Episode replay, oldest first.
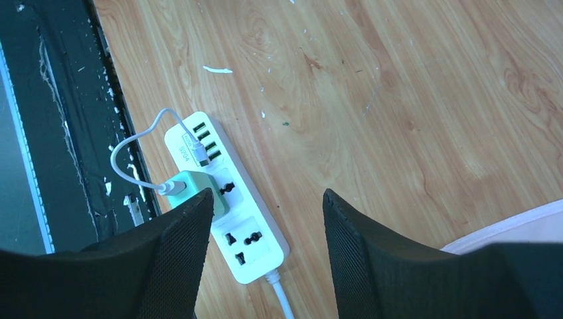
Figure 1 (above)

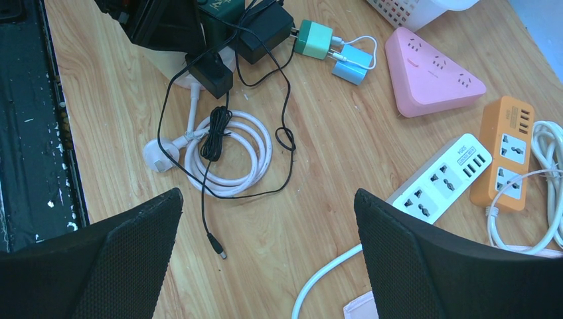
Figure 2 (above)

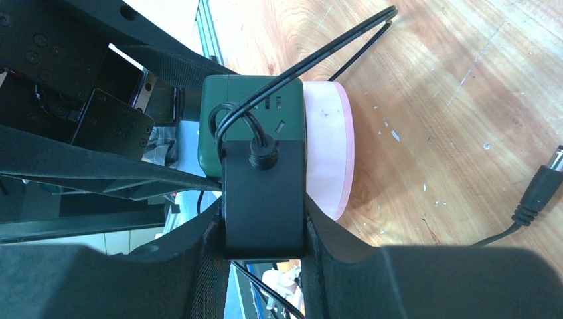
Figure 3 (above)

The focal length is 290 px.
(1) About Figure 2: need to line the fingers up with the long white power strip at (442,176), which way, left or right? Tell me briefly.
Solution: To center on the long white power strip at (442,176), the arm must translate right.
